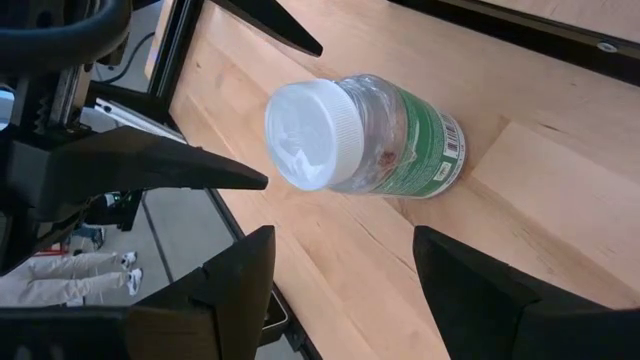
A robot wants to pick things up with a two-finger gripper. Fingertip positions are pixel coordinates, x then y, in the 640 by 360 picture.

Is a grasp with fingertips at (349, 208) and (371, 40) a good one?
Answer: No

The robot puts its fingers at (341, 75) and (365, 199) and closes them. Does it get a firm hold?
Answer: Yes

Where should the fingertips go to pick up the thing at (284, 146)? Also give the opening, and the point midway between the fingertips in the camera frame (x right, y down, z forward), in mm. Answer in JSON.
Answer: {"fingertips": [[320, 69], [372, 222]], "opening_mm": 88, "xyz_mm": [13, -22, 160]}

